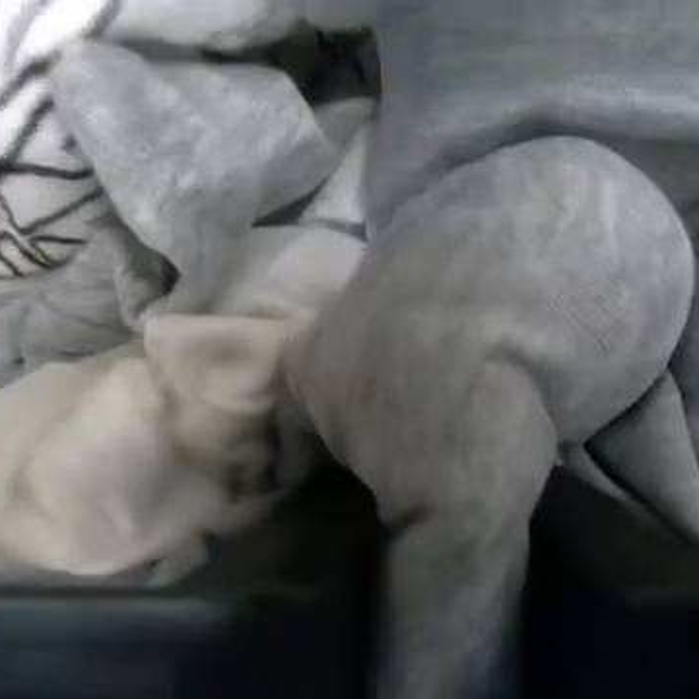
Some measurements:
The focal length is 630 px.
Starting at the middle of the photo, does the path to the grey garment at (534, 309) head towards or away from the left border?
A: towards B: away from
B
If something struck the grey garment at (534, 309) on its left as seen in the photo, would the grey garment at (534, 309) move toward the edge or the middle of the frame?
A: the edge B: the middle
A
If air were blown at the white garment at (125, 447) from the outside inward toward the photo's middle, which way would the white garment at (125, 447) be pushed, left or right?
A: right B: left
A
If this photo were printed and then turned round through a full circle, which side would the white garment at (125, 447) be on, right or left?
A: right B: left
B
